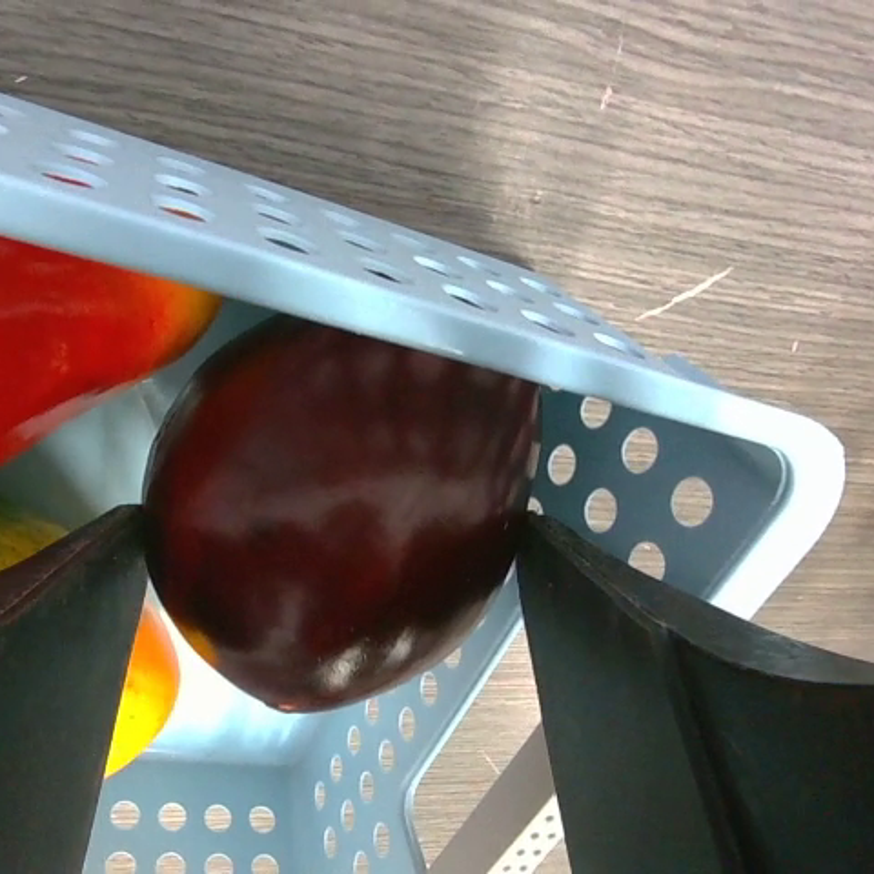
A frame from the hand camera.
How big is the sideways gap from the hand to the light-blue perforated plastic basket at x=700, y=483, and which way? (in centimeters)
6.4 cm to the right.

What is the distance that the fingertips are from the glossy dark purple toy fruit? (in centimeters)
About 3.7 cm.

